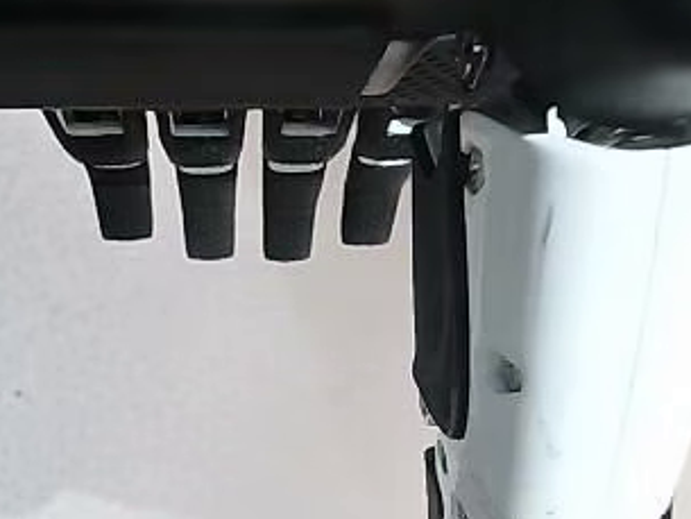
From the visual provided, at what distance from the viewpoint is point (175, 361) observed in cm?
76.6

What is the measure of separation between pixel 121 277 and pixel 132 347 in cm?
7.3

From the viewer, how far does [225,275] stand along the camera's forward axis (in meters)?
0.828

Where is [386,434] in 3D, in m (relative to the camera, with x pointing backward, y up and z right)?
(-1.003, -0.240, 0.053)

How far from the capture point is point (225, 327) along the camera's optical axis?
0.821 m

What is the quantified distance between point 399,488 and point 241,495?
27.9 centimetres

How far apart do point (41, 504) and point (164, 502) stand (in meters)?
0.136

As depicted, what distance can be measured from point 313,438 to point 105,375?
0.997 ft

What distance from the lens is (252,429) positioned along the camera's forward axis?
2.740ft

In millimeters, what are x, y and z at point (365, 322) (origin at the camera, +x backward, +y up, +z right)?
(-995, -87, 25)

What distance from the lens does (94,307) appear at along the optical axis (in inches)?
27.60

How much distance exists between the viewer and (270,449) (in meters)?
0.853

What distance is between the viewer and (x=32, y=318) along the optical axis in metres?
0.652

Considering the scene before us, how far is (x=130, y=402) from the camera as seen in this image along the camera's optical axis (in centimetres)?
72.0

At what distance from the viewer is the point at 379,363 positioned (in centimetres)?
100.7

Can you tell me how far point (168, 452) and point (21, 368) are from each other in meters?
0.187

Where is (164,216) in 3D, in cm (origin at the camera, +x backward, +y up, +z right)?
(-77.4, 4.6, -19.6)
